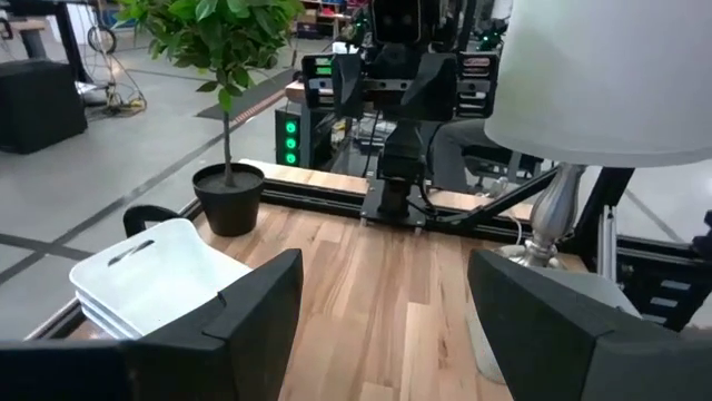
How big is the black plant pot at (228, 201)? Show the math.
True span ~ 13.1 cm
Opposite edges: (228, 162), (228, 236)
Apparent span = 236 - 162 = 74 px
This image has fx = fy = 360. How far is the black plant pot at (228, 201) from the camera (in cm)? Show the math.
Distance from the camera = focal length * true span / apparent span = 360 * 13.1 / 74 = 63.7 cm
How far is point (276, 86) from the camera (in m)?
4.83
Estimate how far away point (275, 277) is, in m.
0.08
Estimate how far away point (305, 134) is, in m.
2.15
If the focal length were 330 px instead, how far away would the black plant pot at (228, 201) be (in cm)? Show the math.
Distance from the camera = focal length * true span / apparent span = 330 * 13.1 / 74 = 58.4 cm
